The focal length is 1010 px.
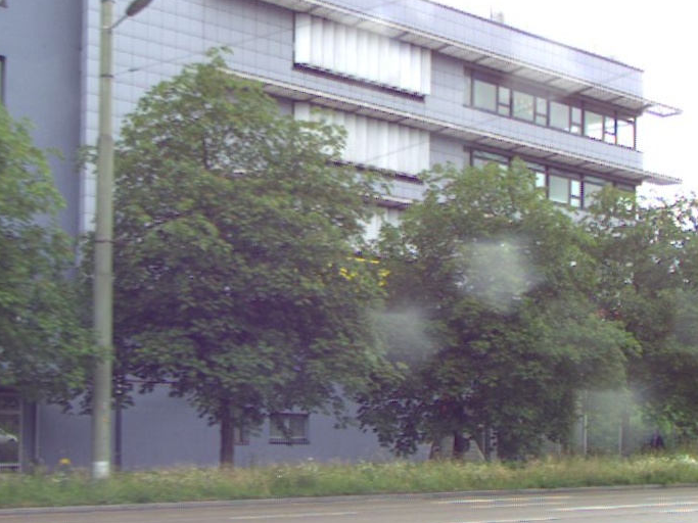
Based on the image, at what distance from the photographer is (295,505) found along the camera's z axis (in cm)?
1838

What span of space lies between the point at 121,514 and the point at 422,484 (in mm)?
10569

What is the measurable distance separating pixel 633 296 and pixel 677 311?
64.0 inches

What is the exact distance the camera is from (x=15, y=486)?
1871 centimetres

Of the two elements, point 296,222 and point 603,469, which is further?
point 603,469

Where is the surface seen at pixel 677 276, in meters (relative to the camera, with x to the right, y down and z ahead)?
(11.25, 0.60, 37.04)

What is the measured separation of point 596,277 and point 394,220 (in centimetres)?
787

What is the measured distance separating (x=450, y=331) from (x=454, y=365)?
3.20 feet

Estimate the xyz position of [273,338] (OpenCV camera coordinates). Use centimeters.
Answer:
(-191, 183, 2517)

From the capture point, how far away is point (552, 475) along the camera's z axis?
92.3 feet

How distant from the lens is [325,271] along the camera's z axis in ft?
83.9

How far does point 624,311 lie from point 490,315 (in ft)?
26.4

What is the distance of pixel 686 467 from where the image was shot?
32.2m

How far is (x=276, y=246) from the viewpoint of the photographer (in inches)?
990

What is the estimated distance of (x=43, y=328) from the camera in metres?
23.2

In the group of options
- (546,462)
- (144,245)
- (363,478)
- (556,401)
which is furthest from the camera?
(556,401)

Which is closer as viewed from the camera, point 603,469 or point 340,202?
point 340,202

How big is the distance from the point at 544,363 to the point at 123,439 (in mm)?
16191

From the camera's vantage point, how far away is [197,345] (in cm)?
2563

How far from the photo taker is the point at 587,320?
31032 millimetres

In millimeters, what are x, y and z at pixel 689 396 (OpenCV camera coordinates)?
(11893, 4686, 37096)

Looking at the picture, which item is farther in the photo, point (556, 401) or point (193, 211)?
point (556, 401)

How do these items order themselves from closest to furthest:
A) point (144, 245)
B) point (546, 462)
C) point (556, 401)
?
point (144, 245)
point (546, 462)
point (556, 401)
